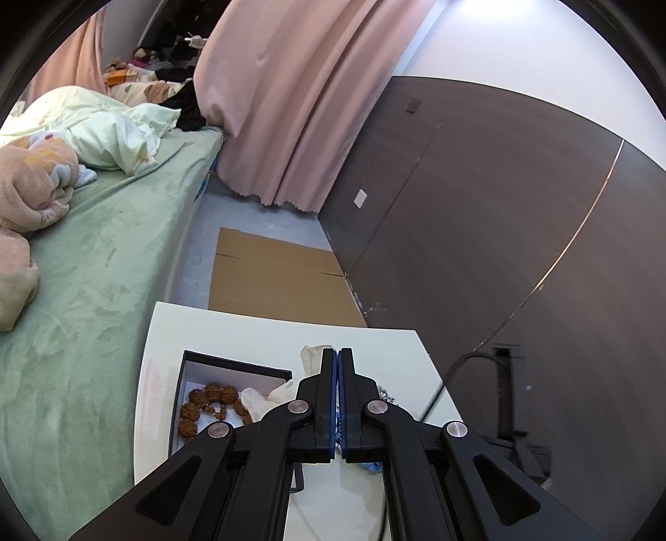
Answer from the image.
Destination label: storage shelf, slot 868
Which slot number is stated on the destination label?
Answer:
Slot 868
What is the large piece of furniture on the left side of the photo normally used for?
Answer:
Sleeping or resting
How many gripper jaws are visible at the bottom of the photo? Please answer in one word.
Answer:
Two
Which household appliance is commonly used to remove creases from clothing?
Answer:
An iron
Is the dark wood wall panel at (499, 187) further back in the scene than the spot at (264, 353)?
Answer:
Yes.
How far off is the spot at (395, 301) from whoever took this picture?
Answer:
The depth is 103.4 centimetres.
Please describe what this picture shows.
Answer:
A black gripper is positioned over a white table holding an open box of brown beads, beside a bed with green covers, pink curtains and a dark panelled wall.
